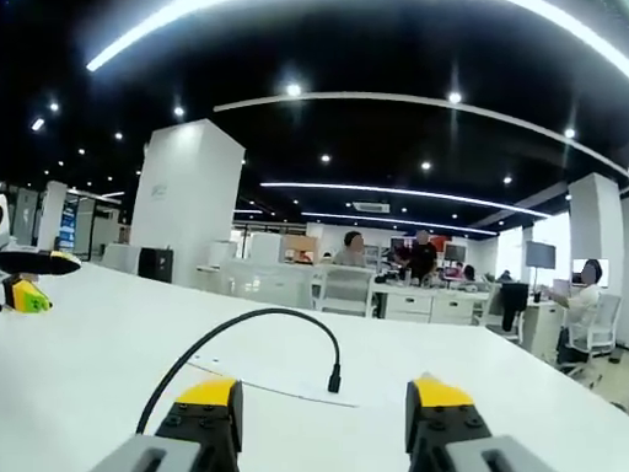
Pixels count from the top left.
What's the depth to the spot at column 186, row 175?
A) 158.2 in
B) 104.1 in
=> B
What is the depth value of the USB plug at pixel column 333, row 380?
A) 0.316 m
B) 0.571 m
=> A
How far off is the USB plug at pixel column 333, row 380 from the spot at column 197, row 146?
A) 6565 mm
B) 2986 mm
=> B
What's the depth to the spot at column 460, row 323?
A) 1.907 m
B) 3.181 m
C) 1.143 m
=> A
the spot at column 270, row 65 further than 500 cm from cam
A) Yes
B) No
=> B
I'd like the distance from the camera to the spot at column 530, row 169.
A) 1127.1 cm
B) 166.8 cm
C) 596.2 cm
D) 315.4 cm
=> D
